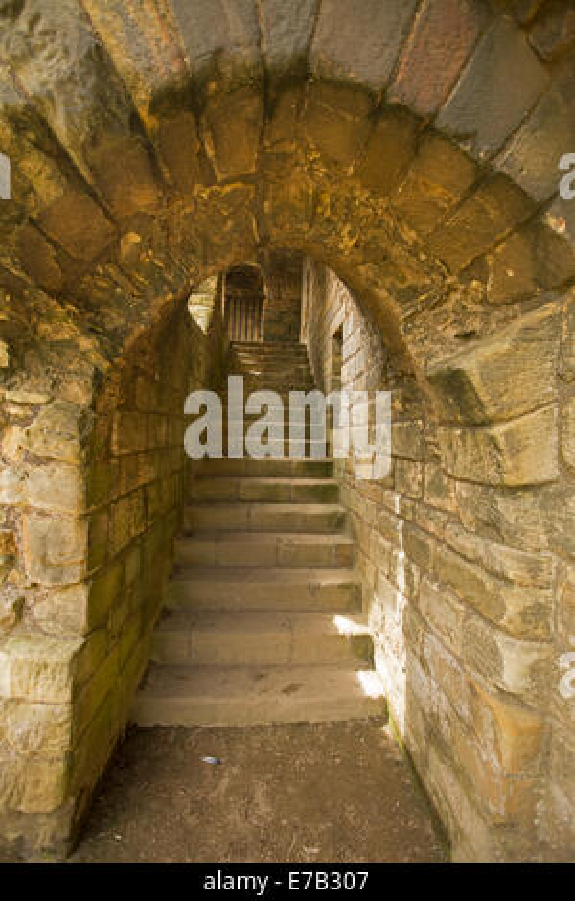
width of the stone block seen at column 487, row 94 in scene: 0.2 metres
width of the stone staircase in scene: 1.1 metres
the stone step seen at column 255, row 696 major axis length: 1.2 metres
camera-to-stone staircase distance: 2.8 metres
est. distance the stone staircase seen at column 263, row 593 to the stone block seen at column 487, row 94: 2.5 metres
